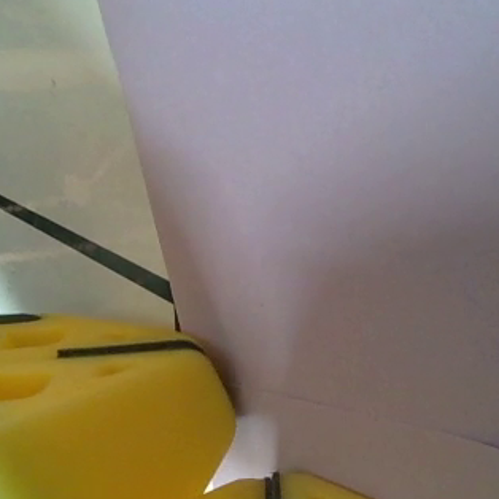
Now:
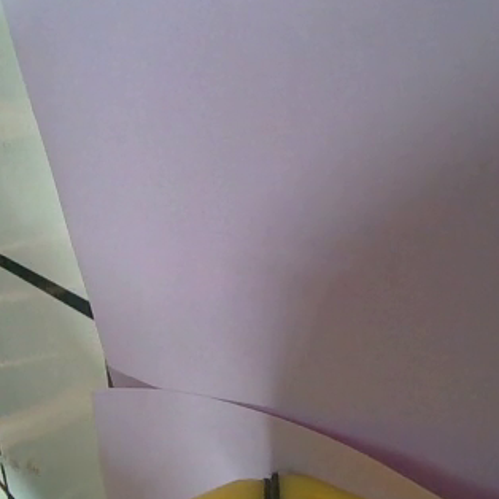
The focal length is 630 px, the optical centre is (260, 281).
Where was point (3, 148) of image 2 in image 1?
[47, 96]
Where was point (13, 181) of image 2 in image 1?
[57, 134]
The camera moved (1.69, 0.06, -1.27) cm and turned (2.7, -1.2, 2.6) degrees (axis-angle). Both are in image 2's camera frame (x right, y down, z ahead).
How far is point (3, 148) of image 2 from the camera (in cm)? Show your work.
Match in image 1: (47, 96)
Lens distortion: small
With the camera's turn undone = (47, 96) rotated by (-2.7, 1.2, -2.6) degrees = (57, 138)
Disparity in x = 57 − 3 = 54 px
Pixels from centre = 57 − 260 = -203 px
Depth = (focal length × move right − pixels from centre × move ahead) / disparity = (630 × 1.69 − (-203) × (-1.27)) / 54 = (1064.7 − 257.81) / 54 = 806.89 / 54 = 14.9 cm
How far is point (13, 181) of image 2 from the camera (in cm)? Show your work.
Match in image 1: (57, 134)
Lens distortion: small
With the camera's turn undone = (57, 134) rotated by (-2.7, 1.2, -2.6) degrees = (68, 175)
Disparity in x = 68 − 13 = 55 px
Pixels from centre = 68 − 260 = -192 px
Depth = (focal length × move right − pixels from centre × move ahead) / disparity = (630 × 1.69 − (-192) × (-1.27)) / 55 = (1064.7 − 243.84) / 55 = 820.86 / 55 = 14.9 cm
